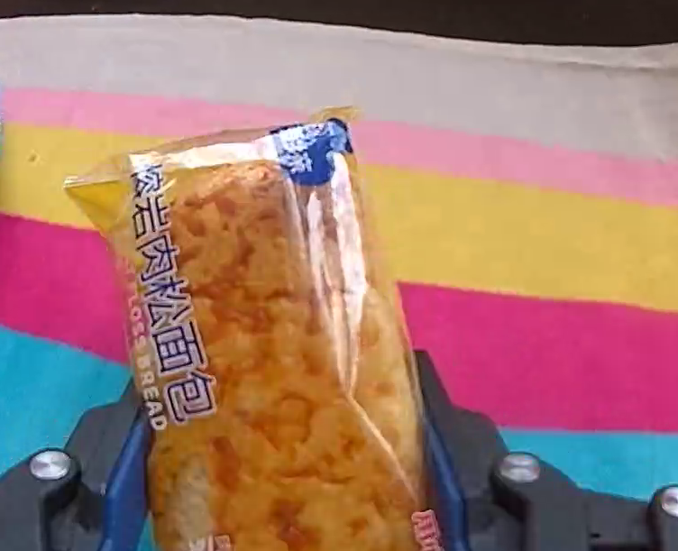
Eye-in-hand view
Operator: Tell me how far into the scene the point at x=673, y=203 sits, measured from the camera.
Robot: Maybe 18.4 centimetres.
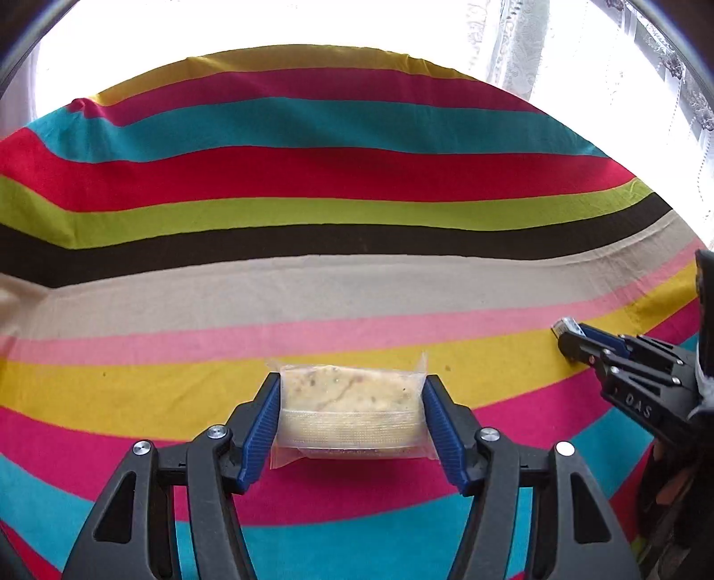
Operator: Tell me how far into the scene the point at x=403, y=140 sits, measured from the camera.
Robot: Maybe 26.9 centimetres.
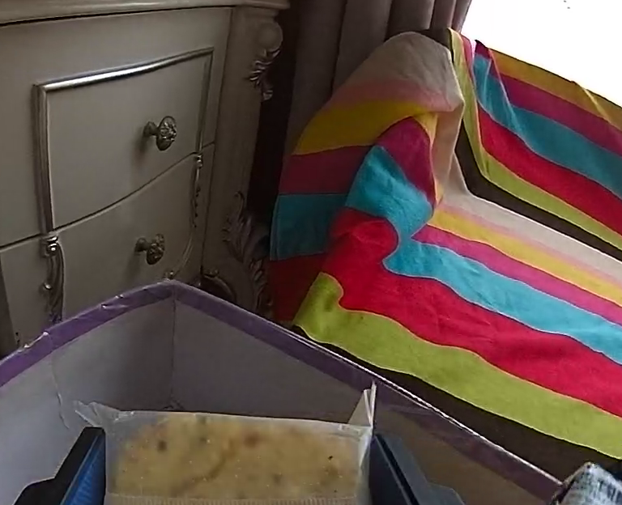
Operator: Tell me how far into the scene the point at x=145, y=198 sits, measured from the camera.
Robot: Maybe 40.5 centimetres.
